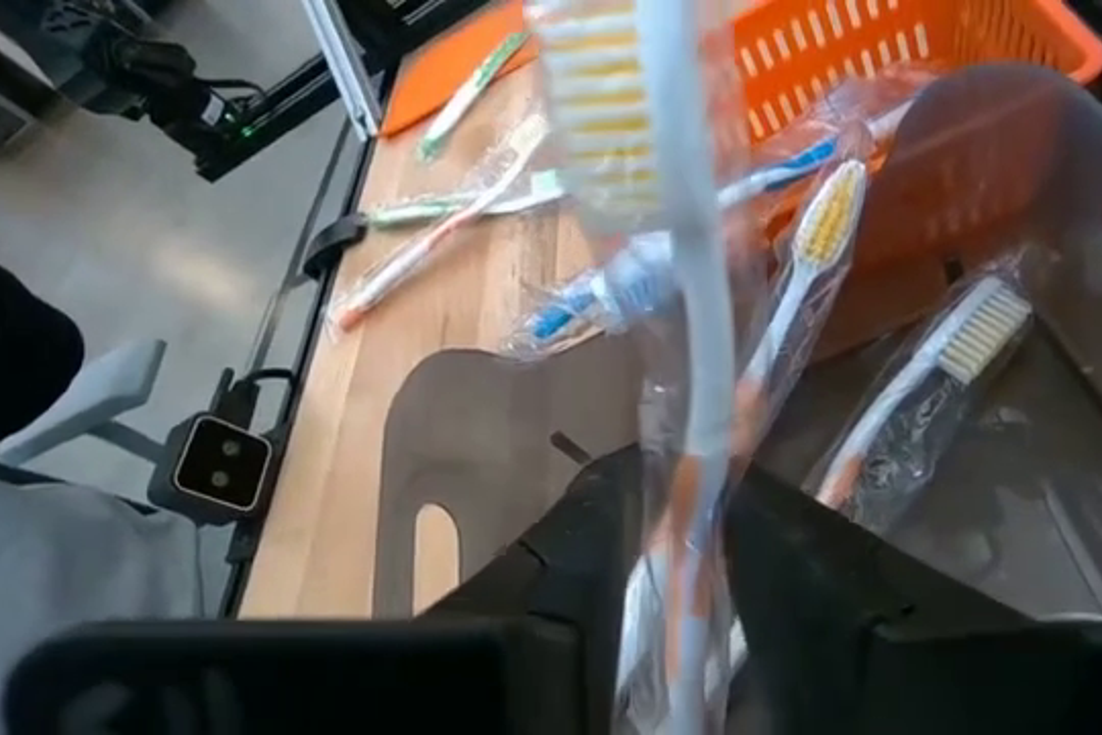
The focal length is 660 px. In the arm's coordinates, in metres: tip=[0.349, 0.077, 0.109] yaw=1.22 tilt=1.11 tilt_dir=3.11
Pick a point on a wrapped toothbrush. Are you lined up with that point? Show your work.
Wrapped toothbrush: pixel (703, 311)
Spot straight below the gripper: (848, 642)
Gap right in the picture ≈ 0.018 m, after correcting for the viewing angle (in raw pixels, the point is left of the landing spot)
Gap up in the picture ≈ 0.011 m
Picture right, in the arm's axes = (cos(yaw), sin(yaw)) = (cos(1.22), sin(1.22)) = (0.344, 0.939)
Picture up, in the arm's axes = (-sin(yaw), cos(yaw)) = (-0.939, 0.344)
Move = gap right × picture right + gap up × picture up = 0.018 × (0.344, 0.939) + 0.011 × (-0.939, 0.344) = (-0.004, 0.021) m
New position = tip + move = (0.349, 0.077) + (-0.004, 0.021) = (0.345, 0.098) m
Distance to move = √((-0.004)² + 0.021²) = 0.021 m
Lined up (within 0.02 m)? 0.021 ≥ 0.02, so no
